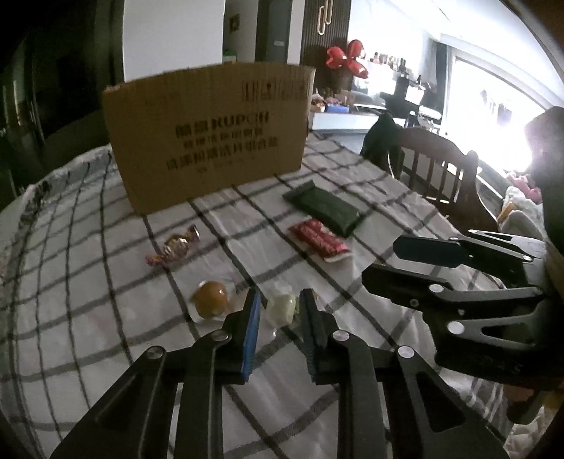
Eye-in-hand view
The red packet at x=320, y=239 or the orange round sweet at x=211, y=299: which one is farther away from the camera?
the red packet
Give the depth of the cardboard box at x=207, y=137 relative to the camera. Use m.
0.195 m
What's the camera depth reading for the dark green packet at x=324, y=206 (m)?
0.228 m
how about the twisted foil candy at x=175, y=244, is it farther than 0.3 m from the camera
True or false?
false
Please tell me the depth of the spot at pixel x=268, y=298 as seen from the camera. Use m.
0.160 m
